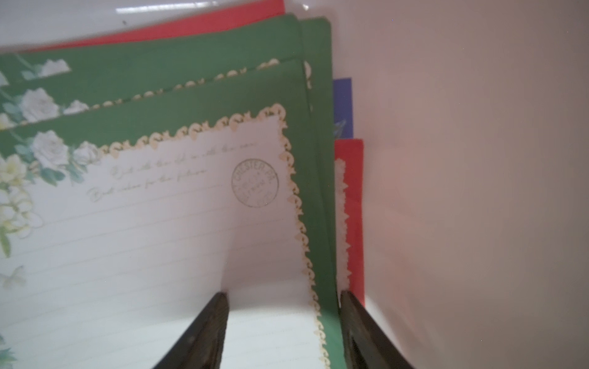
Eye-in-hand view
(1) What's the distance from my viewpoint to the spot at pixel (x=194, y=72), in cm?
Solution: It's 7 cm away.
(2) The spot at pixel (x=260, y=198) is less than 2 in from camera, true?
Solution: no
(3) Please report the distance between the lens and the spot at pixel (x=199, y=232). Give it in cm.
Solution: The depth is 9 cm.
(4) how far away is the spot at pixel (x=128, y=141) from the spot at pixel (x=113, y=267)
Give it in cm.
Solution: They're about 5 cm apart.
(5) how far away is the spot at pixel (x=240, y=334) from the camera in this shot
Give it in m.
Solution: 0.11 m or so.
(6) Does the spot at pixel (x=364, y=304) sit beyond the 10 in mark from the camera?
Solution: no
